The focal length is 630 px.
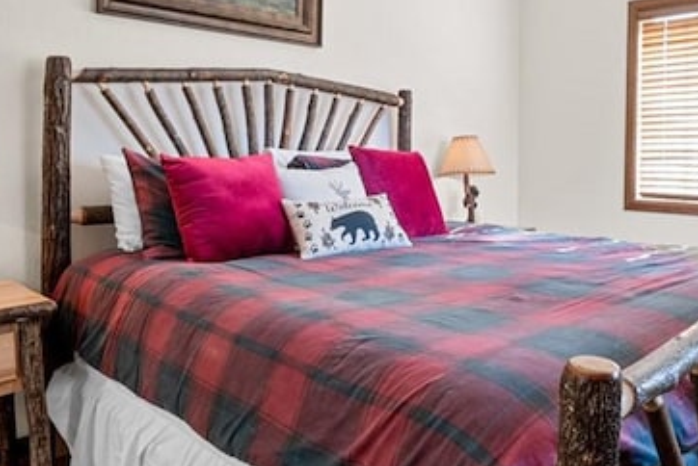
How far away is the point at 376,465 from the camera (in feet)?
3.73

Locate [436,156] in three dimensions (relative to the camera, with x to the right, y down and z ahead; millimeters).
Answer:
(552, -476, 3824)

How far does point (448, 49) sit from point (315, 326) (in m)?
2.79

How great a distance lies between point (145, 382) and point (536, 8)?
3433 millimetres

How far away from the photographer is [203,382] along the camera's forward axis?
5.29 feet

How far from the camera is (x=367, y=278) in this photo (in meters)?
1.88

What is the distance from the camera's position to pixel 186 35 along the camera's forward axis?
272 cm

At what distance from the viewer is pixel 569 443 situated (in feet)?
2.67

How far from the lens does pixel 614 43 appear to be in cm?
364

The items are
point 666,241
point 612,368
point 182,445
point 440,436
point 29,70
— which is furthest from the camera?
point 666,241

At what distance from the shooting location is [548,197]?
411 cm

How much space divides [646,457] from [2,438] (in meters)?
2.18

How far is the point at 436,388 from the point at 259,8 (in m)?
2.28

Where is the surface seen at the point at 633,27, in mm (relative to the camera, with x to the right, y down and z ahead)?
(1721, -1240, 3524)

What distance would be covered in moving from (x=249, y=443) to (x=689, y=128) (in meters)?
3.13

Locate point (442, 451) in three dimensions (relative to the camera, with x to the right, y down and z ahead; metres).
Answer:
(0.15, 0.34, 1.02)

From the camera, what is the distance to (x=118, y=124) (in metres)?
2.59

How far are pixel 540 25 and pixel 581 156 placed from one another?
0.94m

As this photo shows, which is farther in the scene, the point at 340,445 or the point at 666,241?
the point at 666,241

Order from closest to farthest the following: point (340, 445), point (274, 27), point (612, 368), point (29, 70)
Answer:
point (612, 368) < point (340, 445) < point (29, 70) < point (274, 27)

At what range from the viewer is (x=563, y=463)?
2.72 feet

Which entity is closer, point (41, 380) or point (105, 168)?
point (41, 380)
